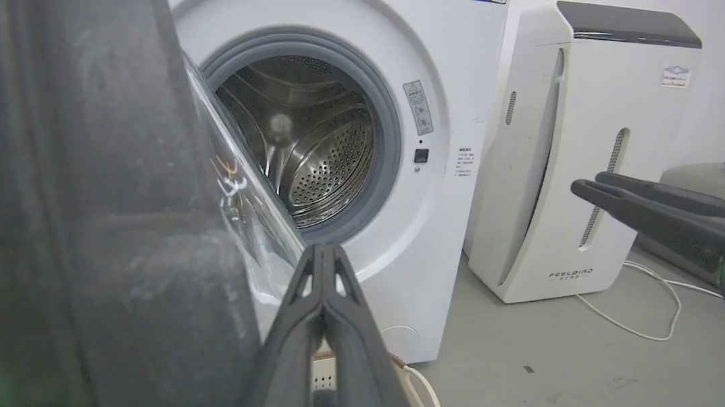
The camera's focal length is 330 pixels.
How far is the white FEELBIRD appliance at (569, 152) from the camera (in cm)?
80.6
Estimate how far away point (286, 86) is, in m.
0.794
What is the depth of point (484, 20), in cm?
43.8
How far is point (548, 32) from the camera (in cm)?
68.9
